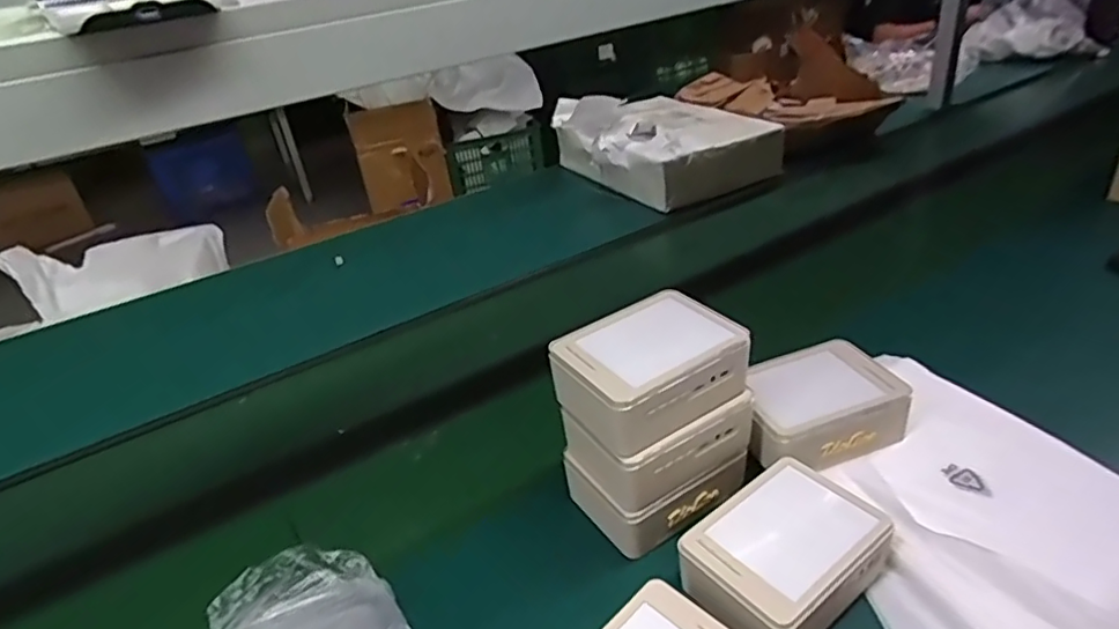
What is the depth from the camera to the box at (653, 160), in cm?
131.2
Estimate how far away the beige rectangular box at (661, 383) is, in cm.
55.5
